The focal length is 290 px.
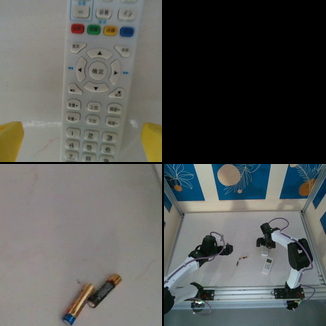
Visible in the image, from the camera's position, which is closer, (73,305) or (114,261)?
(73,305)

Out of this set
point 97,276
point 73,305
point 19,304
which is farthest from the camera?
point 97,276

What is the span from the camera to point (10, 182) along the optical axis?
27.7cm

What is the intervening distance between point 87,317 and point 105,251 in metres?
0.070

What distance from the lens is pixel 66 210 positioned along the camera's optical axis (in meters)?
0.300

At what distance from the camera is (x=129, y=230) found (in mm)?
333

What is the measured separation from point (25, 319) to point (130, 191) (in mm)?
193

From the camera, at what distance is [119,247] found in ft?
1.051

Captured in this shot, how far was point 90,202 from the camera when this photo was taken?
1.042 feet

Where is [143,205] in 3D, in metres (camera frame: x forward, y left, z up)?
(0.355, -0.072, 0.048)

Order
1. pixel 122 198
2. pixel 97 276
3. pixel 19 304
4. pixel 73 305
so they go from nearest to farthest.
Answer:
1. pixel 19 304
2. pixel 73 305
3. pixel 97 276
4. pixel 122 198

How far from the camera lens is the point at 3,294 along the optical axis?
0.809 feet

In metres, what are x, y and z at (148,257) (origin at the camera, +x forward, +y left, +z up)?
(0.336, -0.073, -0.013)

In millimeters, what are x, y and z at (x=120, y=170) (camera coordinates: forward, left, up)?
(352, -46, 89)

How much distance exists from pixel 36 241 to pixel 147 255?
131mm

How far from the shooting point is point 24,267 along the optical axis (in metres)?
0.262

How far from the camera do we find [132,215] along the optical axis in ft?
1.121

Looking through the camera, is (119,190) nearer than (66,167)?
No

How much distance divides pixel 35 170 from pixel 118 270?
0.134m

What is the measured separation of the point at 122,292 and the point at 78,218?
0.087 m

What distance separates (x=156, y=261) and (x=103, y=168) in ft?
0.397

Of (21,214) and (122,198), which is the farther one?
(122,198)

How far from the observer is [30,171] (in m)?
0.291
